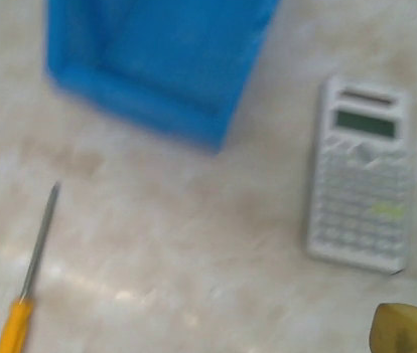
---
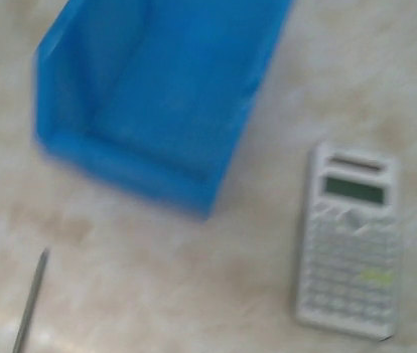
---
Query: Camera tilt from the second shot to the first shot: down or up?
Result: down
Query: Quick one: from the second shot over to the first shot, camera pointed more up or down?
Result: down
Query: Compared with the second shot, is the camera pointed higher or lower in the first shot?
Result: lower
